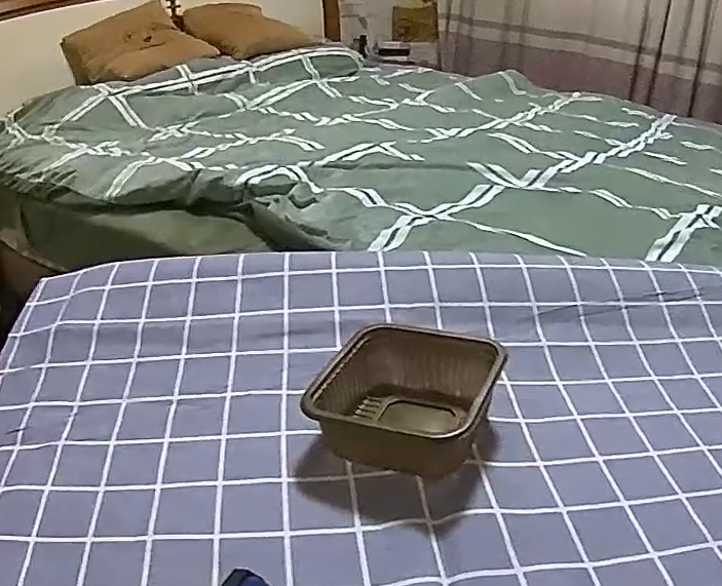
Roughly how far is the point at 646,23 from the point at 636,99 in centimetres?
38.8

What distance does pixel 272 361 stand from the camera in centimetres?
30.1

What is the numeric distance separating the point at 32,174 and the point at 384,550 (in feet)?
4.869

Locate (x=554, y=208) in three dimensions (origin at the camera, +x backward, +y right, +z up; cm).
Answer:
(-97.3, 30.1, 14.0)

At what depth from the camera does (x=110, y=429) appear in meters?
0.263

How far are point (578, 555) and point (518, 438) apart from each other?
0.211 feet

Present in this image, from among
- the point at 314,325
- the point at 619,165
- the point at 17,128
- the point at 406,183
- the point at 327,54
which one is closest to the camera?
the point at 314,325

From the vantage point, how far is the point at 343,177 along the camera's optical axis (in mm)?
1118

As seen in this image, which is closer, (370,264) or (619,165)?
(370,264)

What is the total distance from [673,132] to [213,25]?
1.676m

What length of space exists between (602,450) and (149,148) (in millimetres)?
1347

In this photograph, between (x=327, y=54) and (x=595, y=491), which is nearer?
(x=595, y=491)

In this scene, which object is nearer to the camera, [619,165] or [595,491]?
[595,491]

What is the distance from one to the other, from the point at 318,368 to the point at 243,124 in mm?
1395

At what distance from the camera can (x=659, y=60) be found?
8.528 ft

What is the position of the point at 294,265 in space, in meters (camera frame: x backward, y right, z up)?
(-0.351, -0.037, 0.016)

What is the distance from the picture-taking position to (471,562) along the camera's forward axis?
0.196 meters

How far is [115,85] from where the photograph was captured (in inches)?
70.36

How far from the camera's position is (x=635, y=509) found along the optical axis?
213 millimetres

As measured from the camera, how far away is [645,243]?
2.772ft

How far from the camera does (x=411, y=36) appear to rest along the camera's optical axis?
3.327 meters

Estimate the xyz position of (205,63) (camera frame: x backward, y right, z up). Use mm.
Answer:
(-1990, -548, 773)

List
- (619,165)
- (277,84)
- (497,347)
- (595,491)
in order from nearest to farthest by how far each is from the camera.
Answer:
(595,491) < (497,347) < (619,165) < (277,84)
